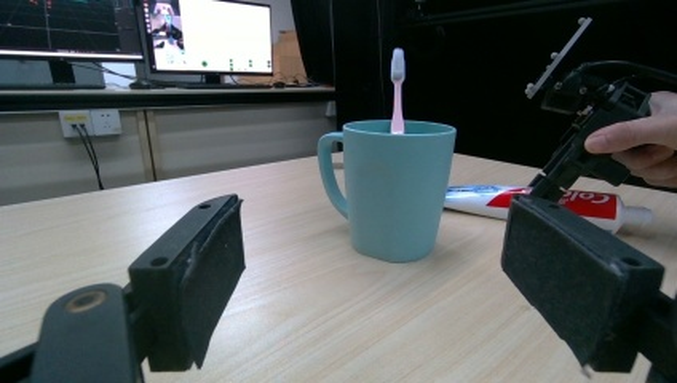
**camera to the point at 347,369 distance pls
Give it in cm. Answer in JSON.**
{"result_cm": 17.1}

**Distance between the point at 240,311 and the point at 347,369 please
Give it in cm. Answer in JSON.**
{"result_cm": 7.7}

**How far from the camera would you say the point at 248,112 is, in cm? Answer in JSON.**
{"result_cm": 154.1}

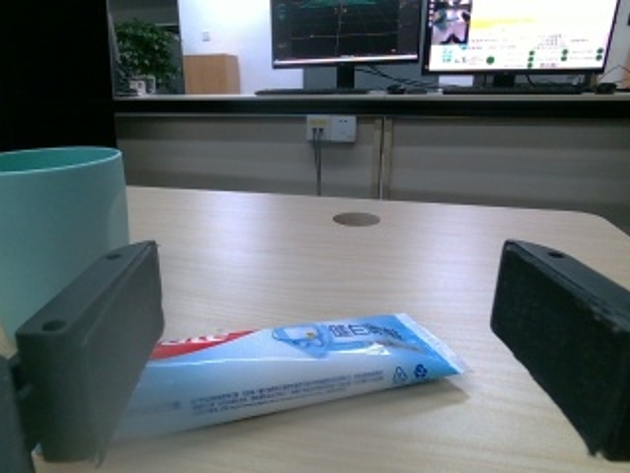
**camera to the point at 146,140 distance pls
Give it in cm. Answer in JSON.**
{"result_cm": 161.6}

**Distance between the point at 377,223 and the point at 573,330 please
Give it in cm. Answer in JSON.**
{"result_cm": 36.9}

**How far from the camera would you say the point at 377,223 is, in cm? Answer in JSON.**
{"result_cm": 44.2}

